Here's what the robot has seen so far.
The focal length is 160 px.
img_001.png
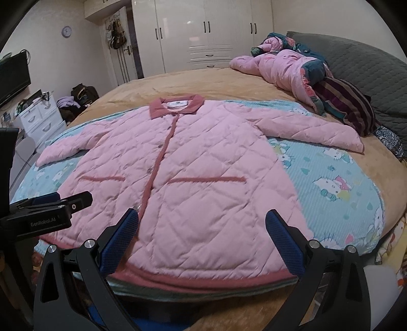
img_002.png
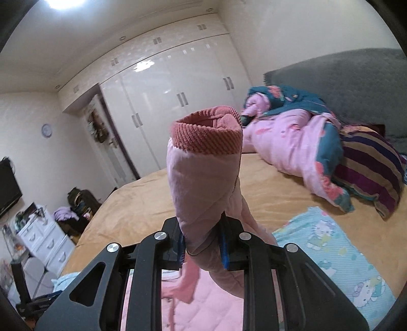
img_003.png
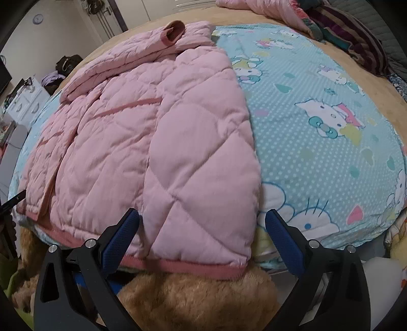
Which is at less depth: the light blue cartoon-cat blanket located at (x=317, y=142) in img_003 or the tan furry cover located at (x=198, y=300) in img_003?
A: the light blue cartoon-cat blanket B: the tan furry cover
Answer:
B
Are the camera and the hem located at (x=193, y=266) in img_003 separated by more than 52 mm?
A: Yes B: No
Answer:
A
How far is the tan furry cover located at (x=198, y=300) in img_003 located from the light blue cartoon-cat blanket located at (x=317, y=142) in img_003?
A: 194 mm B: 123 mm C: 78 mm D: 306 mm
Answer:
A
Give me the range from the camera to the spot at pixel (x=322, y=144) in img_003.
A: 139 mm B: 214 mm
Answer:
A
